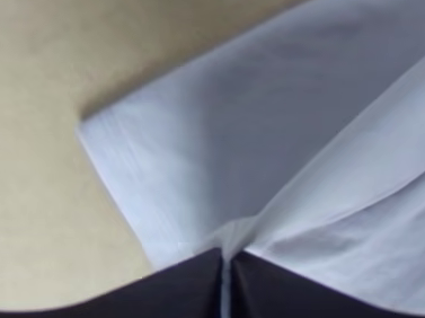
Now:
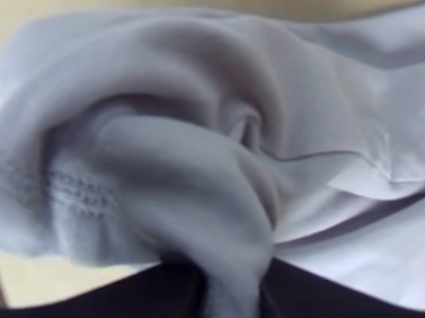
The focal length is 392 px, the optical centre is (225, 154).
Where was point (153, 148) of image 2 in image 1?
out of view
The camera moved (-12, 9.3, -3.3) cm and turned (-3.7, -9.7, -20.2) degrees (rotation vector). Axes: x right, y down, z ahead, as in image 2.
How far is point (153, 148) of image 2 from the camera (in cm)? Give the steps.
In image 1: out of view, so can't triangulate
Depth by eye ≈ 9.5 cm
